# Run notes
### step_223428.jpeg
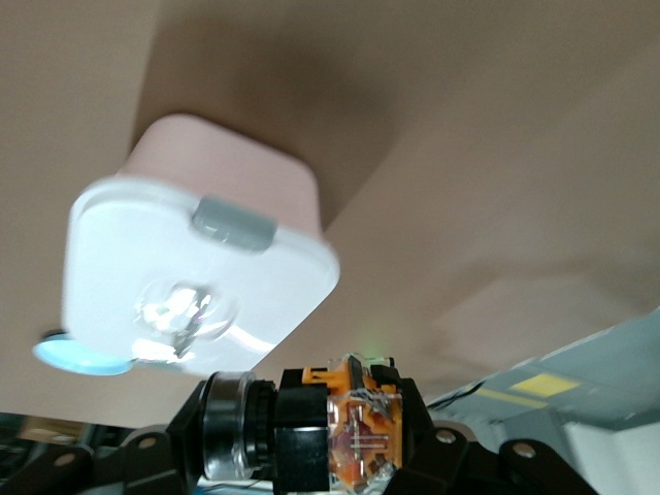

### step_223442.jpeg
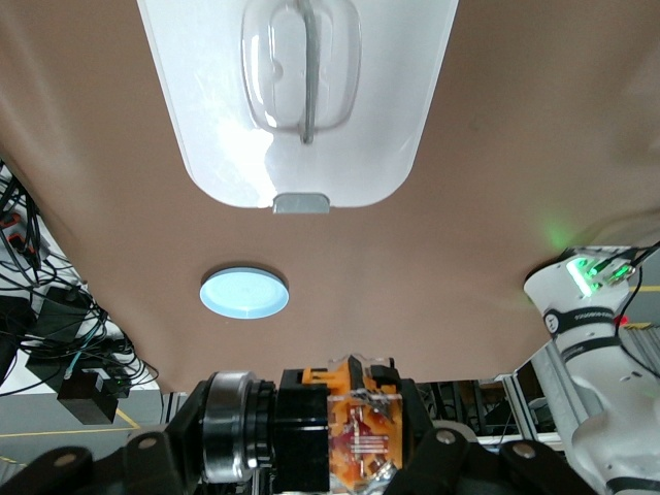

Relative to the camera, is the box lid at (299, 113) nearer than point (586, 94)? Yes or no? Yes.
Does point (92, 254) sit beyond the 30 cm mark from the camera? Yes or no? Yes.
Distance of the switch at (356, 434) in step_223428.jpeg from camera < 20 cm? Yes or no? Yes.
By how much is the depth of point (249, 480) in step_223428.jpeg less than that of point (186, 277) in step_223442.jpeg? 68.9 cm.
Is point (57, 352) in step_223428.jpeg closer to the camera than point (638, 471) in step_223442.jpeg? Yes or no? No.
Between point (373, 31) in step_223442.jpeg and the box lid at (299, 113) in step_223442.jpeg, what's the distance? Approximately 9.4 cm.
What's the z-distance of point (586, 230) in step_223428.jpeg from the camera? Approximately 56.2 cm.
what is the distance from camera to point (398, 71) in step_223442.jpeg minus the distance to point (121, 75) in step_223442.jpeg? Approximately -13.8 cm.
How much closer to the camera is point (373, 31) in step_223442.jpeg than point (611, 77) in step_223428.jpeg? 7.2 cm.
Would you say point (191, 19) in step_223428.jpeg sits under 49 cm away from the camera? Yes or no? Yes.
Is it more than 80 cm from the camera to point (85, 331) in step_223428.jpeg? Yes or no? No.
